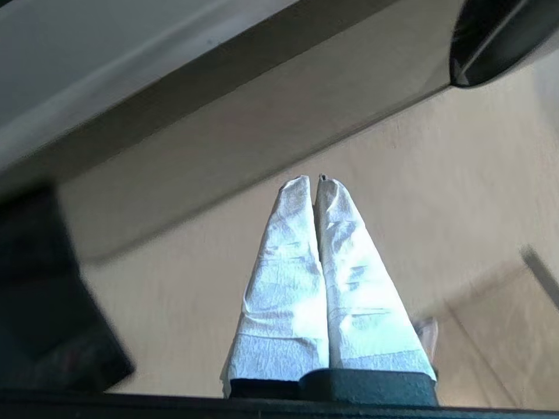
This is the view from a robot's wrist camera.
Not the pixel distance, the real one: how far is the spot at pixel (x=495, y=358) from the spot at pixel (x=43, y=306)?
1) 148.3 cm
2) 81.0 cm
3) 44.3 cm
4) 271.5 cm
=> 3) 44.3 cm
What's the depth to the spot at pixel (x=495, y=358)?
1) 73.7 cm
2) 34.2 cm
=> 2) 34.2 cm
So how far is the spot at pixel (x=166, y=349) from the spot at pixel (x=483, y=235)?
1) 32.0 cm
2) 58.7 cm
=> 1) 32.0 cm
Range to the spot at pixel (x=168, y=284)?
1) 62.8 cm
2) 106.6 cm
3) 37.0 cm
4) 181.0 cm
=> 3) 37.0 cm
